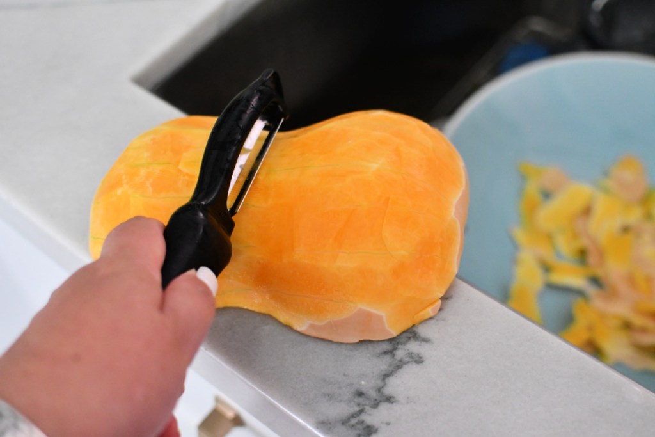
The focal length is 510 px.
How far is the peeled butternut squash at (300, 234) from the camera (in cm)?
33.3
